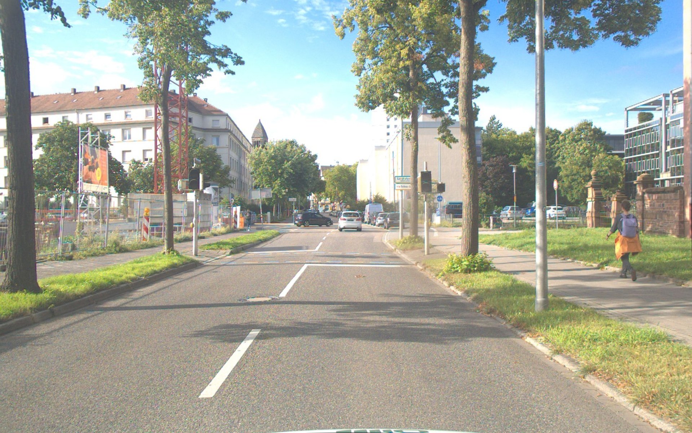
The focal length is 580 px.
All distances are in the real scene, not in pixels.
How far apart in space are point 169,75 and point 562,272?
12800mm

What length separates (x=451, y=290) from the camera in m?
12.5

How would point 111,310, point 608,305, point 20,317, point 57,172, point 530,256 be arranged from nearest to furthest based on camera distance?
1. point 20,317
2. point 608,305
3. point 111,310
4. point 530,256
5. point 57,172

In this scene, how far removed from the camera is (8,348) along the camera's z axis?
23.9ft

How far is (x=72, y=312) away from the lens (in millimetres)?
9874

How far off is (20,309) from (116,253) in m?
12.9

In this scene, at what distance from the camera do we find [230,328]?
804 centimetres

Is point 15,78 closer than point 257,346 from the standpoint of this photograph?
No

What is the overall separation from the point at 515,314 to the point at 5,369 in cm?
665

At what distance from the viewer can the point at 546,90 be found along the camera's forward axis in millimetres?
8707

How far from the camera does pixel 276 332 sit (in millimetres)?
7679

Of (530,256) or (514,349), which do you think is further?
(530,256)

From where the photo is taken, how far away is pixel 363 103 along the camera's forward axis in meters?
27.5

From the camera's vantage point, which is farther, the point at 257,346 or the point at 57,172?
the point at 57,172

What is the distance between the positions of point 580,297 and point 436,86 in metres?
17.8

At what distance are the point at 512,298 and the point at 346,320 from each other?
3.24 meters

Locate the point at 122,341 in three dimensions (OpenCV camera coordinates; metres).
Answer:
(-2.97, 1.58, 7.54)

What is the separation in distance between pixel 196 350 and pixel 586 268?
11.2m

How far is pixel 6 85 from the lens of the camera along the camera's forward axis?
971 cm

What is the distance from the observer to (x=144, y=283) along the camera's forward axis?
13.5m

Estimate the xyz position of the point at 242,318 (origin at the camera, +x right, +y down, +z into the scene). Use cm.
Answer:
(-168, 154, 892)

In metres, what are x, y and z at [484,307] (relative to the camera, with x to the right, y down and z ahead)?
(2.21, 1.50, 9.68)

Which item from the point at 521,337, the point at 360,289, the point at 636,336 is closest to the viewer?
the point at 636,336
